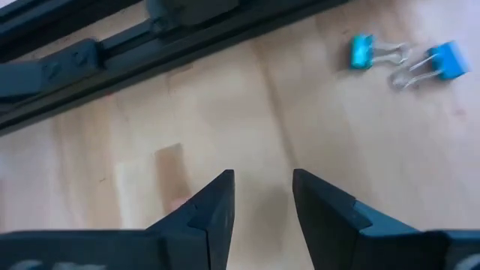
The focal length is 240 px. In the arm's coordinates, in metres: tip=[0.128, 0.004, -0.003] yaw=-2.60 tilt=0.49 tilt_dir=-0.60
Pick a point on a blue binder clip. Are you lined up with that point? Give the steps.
Blue binder clip: at (367, 47)
Spot straight below the gripper: (268, 177)
Offset right in the picture: about 0.049 m
Offset up in the picture: about 0.063 m
Picture right, in the arm's axes = (cos(yaw), sin(yaw)) = (cos(-2.60), sin(-2.60)) = (-0.857, -0.516)
Picture up, in the arm's axes = (-sin(yaw), cos(yaw)) = (0.516, -0.857)
Move = offset right * picture right + offset up * picture up = 0.049 * (-0.857, -0.516) + 0.063 * (0.516, -0.857) = (-0.009, -0.079) m
Goal = tip + move = (0.128, 0.004) + (-0.009, -0.079) = (0.119, -0.075) m
Length of the move = sqrt((-0.009)^2 + (-0.079)^2) = 0.080 m
Lined up (within 0.02 m)? 0.080 >= 0.02, so no
